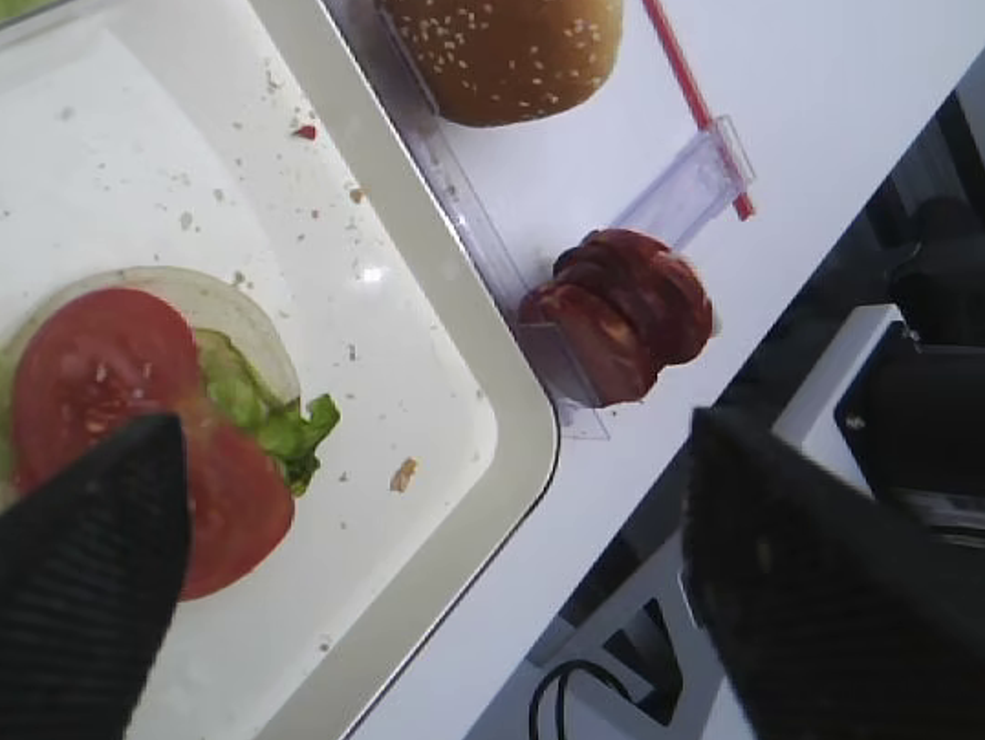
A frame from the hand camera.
What left-right shift would put the TCP in line with the tray @ (119, 140)? Round it. Answer: Lining my fingers up with the tray @ (119, 140) takes a sideways move of 0.09 m to the left.
How far does the hand have to reach forward to get level with the tray @ (119, 140)? Round it. Answer: The approach-axis offset between the TCP and the tray @ (119, 140) is 0.16 m.
